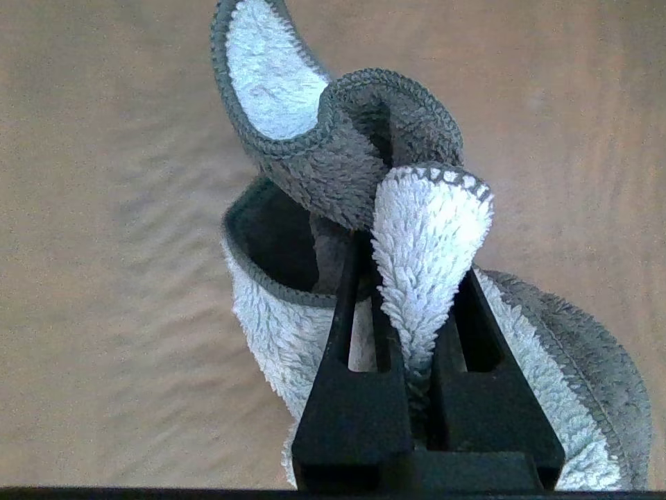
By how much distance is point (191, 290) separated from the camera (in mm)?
187

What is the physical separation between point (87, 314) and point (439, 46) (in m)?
0.184

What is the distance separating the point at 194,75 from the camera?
0.629 ft

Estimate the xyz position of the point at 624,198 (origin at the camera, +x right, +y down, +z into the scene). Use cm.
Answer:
(13.3, -2.4, 19.6)

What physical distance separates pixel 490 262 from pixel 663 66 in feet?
0.408

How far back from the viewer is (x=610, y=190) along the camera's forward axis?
196mm

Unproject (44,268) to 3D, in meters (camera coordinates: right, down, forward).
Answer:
(-0.112, 0.007, 0.183)

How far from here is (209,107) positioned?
0.629ft

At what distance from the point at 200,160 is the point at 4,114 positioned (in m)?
0.075

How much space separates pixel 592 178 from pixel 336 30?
0.131 metres

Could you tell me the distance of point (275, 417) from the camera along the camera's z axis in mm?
186

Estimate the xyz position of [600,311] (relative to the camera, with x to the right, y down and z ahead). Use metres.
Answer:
(0.120, 0.028, 0.193)

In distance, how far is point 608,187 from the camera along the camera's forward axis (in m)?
0.196

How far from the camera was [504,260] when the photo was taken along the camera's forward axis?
19.3 cm

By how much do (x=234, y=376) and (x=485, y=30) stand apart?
0.605 feet

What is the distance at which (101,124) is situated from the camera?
0.188 meters

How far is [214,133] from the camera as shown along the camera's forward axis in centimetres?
19.1

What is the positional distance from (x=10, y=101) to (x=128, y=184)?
0.054m
